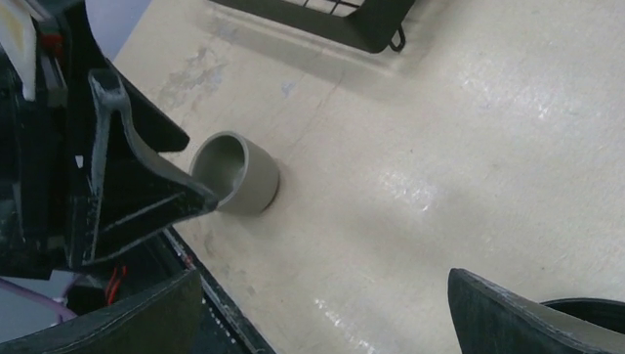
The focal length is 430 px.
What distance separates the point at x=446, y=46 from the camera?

324 mm

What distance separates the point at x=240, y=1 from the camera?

409 mm

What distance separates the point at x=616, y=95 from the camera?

248 mm

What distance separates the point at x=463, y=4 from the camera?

326 mm

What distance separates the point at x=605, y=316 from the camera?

208 mm

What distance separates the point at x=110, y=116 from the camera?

167 mm

